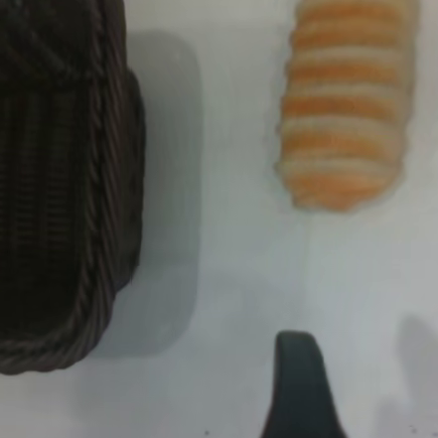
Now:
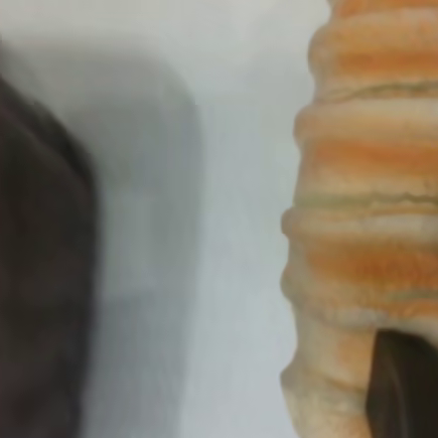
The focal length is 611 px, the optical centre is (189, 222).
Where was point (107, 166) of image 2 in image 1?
[142, 87]
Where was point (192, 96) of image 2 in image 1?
[189, 37]
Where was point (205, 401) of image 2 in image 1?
[216, 207]
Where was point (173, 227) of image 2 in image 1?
[186, 112]
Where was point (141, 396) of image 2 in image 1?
[177, 215]
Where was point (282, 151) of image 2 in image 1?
[242, 56]
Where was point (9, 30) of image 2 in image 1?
hidden
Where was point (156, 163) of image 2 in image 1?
[172, 79]
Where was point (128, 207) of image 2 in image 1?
[157, 108]
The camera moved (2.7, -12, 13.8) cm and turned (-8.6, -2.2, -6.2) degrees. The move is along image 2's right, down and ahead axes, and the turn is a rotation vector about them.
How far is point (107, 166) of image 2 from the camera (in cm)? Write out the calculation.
In image 1: (142, 87)
Lens distortion: small
Corrected for the turn = (142, 87) rotated by (8.6, 2.2, 6.2) degrees = (185, -16)
Disparity in y = -16 - 166 = -182 px
Pixels from centre = -16 - 222 = -238 px
Depth = (focal length * move down - pixels from centre * move ahead) / disparity = (611 * (-12) - (-238) * 13.8) / (-182) = (-7332 - (-3284.4)) / (-182) = -4047.6 / (-182) = 22.2 cm
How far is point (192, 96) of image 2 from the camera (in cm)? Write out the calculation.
In image 1: (189, 37)
Lens distortion: small
Corrected for the turn = (189, 37) rotated by (8.6, 2.2, 6.2) degrees = (240, -66)
Disparity in y = -66 - 96 = -162 px
Pixels from centre = -66 - 222 = -288 px
Depth = (focal length * move down - pixels from centre * move ahead) / disparity = (611 * (-12) - (-288) * 13.8) / (-162) = (-7332 - (-3974.4)) / (-162) = -3357.6 / (-162) = 20.7 cm
